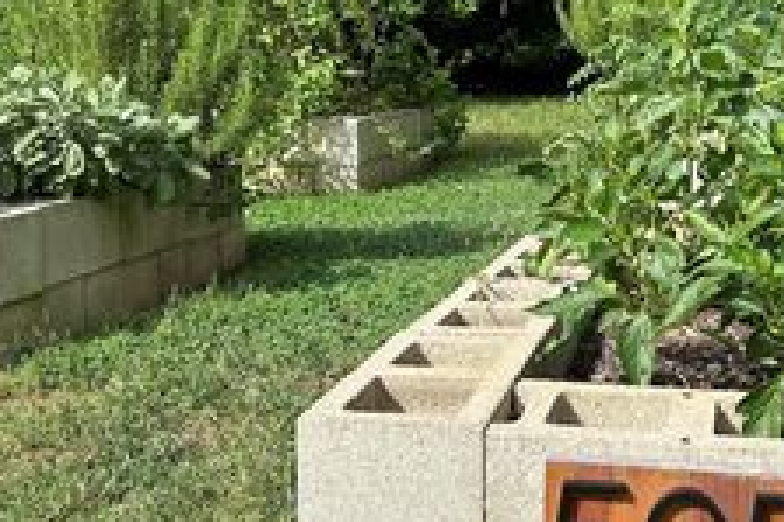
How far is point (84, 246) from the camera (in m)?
4.207
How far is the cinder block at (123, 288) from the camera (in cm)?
445.1
